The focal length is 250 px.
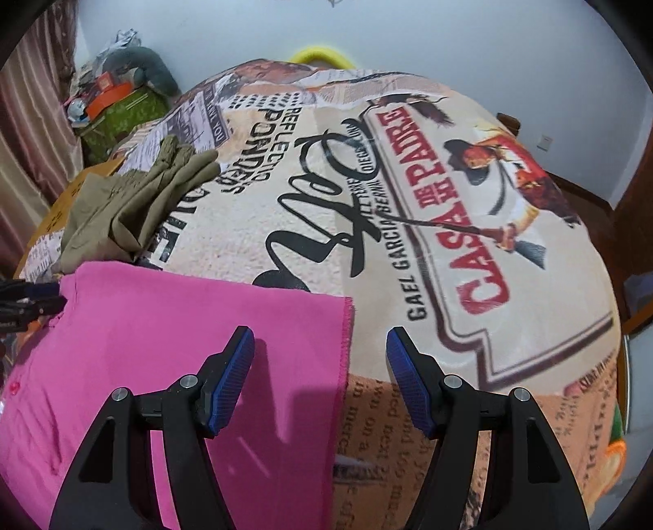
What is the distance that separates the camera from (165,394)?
6.6 cm

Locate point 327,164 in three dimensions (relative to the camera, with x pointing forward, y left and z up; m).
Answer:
(0.253, -0.008, 0.114)

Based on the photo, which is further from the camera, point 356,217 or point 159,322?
point 356,217

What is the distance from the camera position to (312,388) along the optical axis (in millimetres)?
114

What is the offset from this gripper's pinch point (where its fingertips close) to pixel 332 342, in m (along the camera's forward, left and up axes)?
(-0.005, -0.006, 0.000)

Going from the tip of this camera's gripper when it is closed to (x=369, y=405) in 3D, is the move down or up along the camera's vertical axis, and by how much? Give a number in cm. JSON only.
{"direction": "down", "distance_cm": 3.6}

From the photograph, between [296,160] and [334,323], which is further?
[296,160]

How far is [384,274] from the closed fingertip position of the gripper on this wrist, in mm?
60

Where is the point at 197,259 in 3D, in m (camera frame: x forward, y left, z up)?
(0.174, 0.091, 0.009)

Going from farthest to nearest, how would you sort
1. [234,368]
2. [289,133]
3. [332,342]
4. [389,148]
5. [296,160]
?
1. [289,133]
2. [296,160]
3. [389,148]
4. [332,342]
5. [234,368]

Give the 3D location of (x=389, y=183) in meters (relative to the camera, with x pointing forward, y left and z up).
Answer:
(0.223, -0.067, 0.083)

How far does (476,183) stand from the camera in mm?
182

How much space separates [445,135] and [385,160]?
2.90 inches

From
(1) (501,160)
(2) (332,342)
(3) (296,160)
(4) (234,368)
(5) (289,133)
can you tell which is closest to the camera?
(4) (234,368)

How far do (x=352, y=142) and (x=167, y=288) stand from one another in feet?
0.776

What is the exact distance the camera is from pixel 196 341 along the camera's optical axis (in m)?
0.127

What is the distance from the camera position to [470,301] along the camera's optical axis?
141mm

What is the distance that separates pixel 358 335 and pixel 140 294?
5.78 inches

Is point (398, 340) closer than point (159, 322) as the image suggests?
Yes

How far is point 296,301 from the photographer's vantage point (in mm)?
136

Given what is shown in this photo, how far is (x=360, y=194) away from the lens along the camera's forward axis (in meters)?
0.208

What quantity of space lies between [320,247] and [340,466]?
0.435ft

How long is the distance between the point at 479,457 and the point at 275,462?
11.4 centimetres

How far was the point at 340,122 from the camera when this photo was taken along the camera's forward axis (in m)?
0.278

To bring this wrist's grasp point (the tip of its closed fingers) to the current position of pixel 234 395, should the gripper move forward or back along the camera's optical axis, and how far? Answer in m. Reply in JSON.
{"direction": "back", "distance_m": 0.043}

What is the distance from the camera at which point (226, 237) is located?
0.180m

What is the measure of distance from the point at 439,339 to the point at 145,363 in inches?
6.98
